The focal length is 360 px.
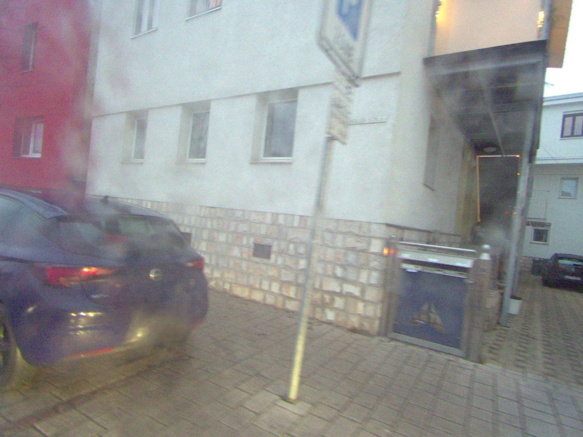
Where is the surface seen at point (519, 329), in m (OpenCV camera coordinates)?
(4.05, 1.91, 6.51)

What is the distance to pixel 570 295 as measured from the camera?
1350cm

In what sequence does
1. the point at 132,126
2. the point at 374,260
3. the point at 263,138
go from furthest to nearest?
the point at 132,126
the point at 263,138
the point at 374,260

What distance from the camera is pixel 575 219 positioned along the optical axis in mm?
20416

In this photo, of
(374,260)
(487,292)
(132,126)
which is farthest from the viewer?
(132,126)

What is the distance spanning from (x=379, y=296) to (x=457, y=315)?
0.95m

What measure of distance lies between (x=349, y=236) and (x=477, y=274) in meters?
1.64

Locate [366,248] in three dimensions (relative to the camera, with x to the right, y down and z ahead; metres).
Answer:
(1.03, 0.40, 4.99)

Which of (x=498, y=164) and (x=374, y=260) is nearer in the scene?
(x=374, y=260)

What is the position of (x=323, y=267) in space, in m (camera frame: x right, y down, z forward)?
(0.47, 0.70, 5.30)

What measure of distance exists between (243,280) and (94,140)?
591 cm

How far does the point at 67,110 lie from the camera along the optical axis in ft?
31.6

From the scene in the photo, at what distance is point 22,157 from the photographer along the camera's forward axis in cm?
1119

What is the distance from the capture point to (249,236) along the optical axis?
609cm

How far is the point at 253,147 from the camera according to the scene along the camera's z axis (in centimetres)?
621

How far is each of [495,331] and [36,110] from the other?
1278cm

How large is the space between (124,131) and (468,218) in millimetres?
9707

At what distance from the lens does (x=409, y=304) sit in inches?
187

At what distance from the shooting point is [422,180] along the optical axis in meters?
6.13

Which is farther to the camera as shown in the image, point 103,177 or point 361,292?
point 103,177

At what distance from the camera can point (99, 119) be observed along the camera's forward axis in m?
8.96

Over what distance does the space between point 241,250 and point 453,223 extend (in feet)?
18.2

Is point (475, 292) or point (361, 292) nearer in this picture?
point (475, 292)
